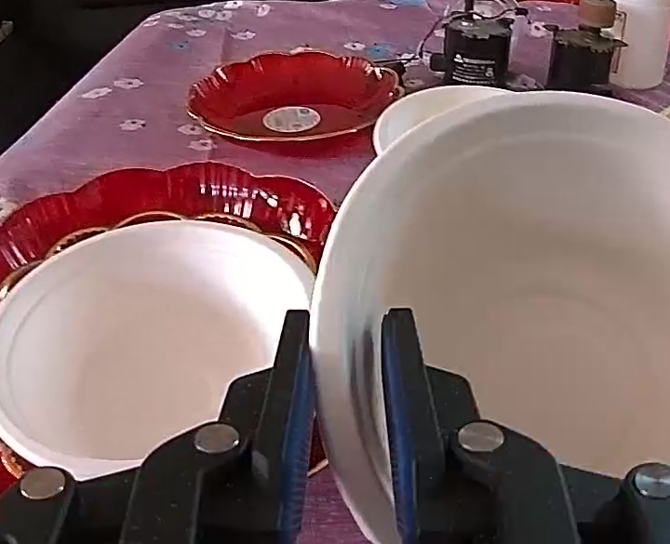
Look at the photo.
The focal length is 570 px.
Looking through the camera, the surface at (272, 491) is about 78 millimeters away.
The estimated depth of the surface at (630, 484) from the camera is 70 millimeters.
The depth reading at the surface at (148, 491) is 72 millimeters.
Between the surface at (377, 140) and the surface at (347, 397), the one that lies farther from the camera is the surface at (377, 140).
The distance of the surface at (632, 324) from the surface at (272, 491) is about 136 millimeters.
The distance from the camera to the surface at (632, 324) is 165 millimeters.
